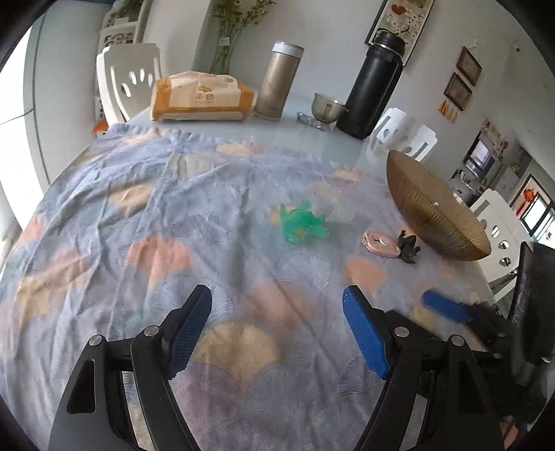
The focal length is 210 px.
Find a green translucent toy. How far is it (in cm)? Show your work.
Location: (299, 223)
Endpoints: (281, 225), (325, 218)
Size in the image = sqrt((325 - 281)**2 + (225 - 218)**2) = 45 px
True size ~ 4.3 cm
Depth = focal length * true size / size in the image = 210 * 4.3 / 45 = 20.1 cm
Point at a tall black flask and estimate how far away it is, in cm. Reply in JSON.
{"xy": [378, 77], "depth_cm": 44.0}
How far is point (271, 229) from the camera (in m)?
0.203
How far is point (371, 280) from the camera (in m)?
0.197
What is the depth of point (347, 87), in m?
0.839
